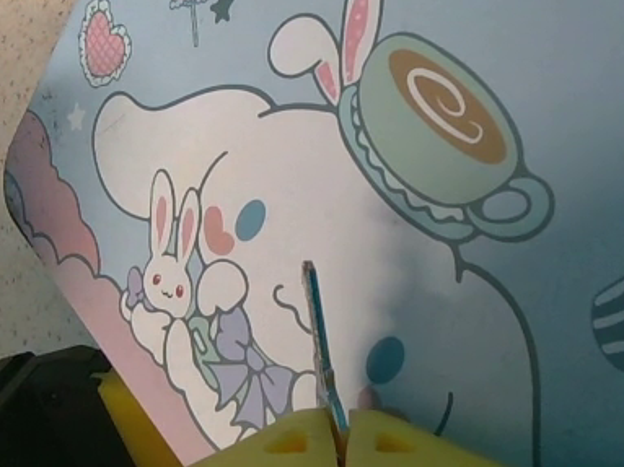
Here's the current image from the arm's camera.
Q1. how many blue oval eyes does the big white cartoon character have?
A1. It has two blue oval eyes.

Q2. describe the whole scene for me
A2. Yellow gripper jaws at the bottom are holding a thin object, seen nearly edge-on, over a flat surface printed with pastel cartoon art. The print shows a big white long-eared character hugging a small bunny, with a cup of coffee on its head. A speckled light surface shows past the edge on the left.

Q3. Tell me the distance from the viewpoint to the point at <271, 373>. In centimeters, please. Reply in plain English.
A3. Its depth is about 11.3 centimeters.

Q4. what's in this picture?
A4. A yellow gripper holding a thin object above a pastel surface printed with a white long-eared cartoon character.

Q5. Need depth of the point at <593, 139> from the camera. In centimeters, please. Reply in plain English.
A5. The point at <593, 139> sits about 8.3 centimeters away.

Q6. Work out how far the point at <320, 342> is from the camera's viewpoint. In centimeters, please. Reply in plain English.
A6. 10.5 centimeters from the camera.

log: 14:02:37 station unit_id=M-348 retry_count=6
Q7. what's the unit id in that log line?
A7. M-348

